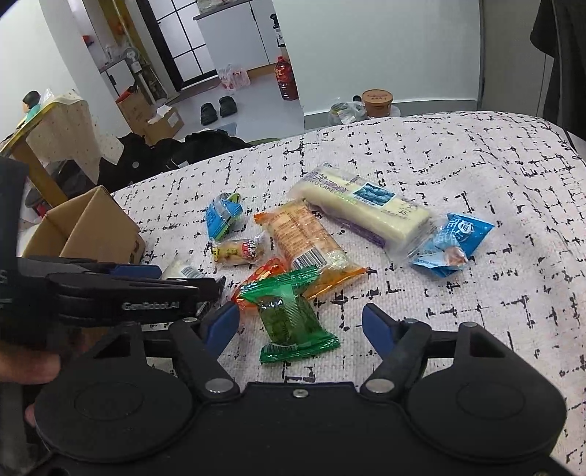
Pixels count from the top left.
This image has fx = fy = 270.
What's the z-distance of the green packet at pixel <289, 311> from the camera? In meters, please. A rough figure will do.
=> 0.17 meters
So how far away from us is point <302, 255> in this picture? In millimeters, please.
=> 205 millimeters
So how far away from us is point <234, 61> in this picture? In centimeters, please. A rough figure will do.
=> 198 centimeters
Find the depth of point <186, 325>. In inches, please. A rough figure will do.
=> 3 inches
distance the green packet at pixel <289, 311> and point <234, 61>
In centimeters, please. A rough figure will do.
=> 250 centimeters
